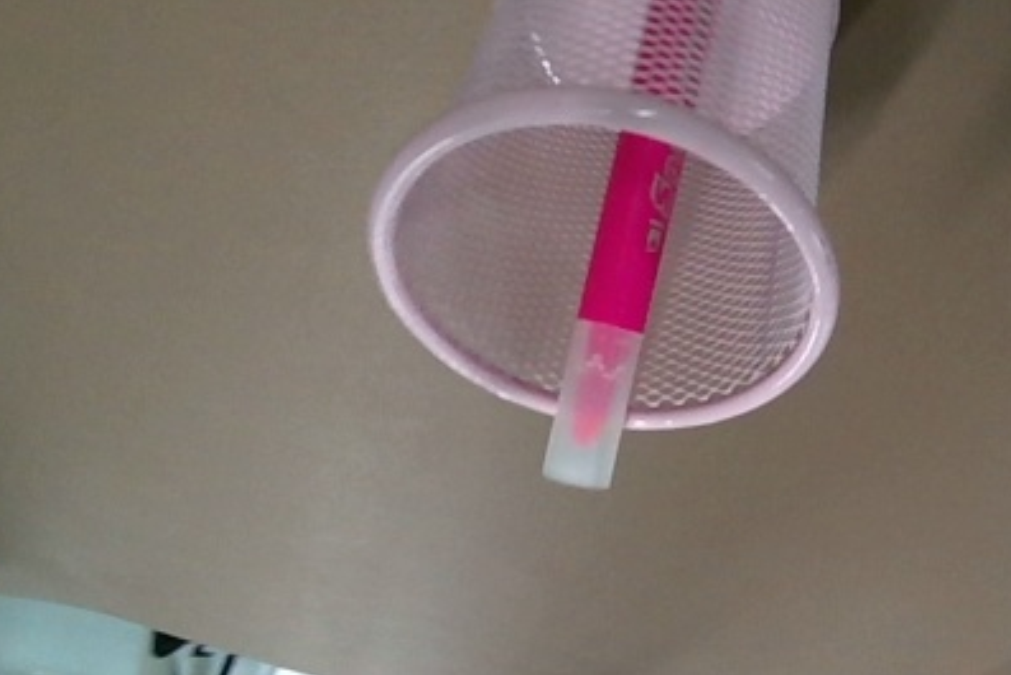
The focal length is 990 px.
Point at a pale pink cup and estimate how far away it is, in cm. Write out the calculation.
Location: (729, 90)
Endpoints: (471, 73), (836, 271)
Apparent span = √((836 - 471)² + (271 - 73)²) = 415 px
Actual span ≈ 7.5 cm
Distance from the camera = focal length · actual span / apparent span = 990 · 7.5 / 415 = 17.9 cm
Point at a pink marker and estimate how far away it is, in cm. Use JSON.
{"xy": [637, 225], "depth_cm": 20.7}
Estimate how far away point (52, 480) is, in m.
0.52
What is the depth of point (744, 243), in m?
0.24
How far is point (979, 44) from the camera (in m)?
0.24
